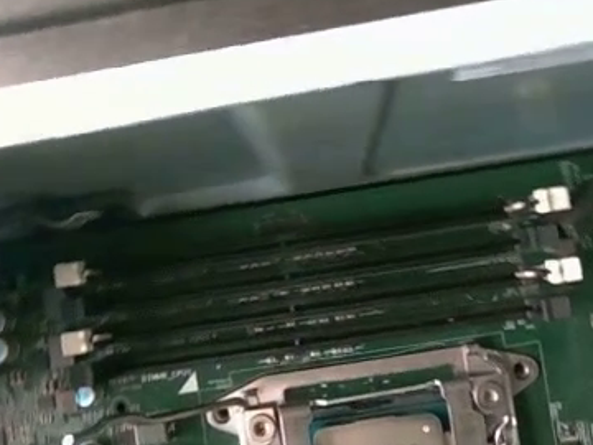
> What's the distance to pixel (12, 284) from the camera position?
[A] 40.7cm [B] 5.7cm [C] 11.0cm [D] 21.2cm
D
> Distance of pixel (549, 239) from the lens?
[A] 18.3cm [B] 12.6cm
A
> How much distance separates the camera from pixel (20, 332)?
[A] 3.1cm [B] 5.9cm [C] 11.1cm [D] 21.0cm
D
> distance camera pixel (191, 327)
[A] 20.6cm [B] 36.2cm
A
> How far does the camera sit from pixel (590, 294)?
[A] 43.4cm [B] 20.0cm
B
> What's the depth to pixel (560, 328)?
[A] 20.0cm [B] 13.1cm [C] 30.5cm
A
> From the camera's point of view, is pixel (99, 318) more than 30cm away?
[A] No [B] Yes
A
